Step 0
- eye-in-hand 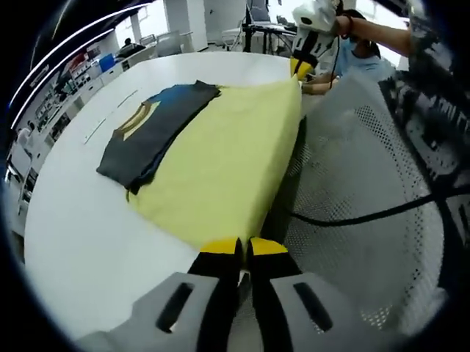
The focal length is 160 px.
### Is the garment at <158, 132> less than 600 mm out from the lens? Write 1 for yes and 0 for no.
1

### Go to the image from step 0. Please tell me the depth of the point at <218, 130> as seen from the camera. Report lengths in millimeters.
The point at <218, 130> sits about 250 mm away.

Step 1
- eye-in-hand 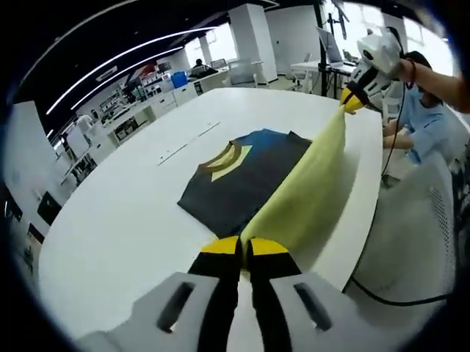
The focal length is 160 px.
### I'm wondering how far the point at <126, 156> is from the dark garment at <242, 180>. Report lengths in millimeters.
~654 mm

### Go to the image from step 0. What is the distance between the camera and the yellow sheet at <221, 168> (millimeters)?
The depth is 189 mm.

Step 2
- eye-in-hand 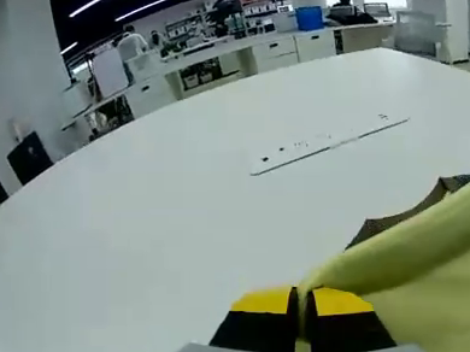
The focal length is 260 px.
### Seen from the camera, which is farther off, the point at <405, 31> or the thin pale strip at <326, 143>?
The point at <405, 31>, it's more distant.

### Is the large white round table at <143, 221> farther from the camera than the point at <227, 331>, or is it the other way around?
The more distant is the large white round table at <143, 221>.

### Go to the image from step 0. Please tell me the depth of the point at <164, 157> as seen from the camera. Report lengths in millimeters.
That's 236 mm.

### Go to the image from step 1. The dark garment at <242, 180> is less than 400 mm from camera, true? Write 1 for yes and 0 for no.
1

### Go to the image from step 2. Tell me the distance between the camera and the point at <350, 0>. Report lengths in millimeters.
I'd say 3116 mm.

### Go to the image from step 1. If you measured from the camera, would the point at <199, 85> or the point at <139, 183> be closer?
The point at <139, 183> is closer to the camera.

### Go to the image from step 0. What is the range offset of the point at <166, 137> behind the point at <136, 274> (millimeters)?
121 mm farther.

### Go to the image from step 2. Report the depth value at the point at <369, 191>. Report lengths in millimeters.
It's 263 mm away.

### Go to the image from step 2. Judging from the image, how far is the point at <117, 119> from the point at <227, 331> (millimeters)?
I get 2808 mm.

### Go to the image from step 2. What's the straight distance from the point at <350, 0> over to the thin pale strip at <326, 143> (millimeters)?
My estimate is 4245 mm.

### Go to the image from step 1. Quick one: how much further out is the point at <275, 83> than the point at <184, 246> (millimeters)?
I'd say 3631 mm.

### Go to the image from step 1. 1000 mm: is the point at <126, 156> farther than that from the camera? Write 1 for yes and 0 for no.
0

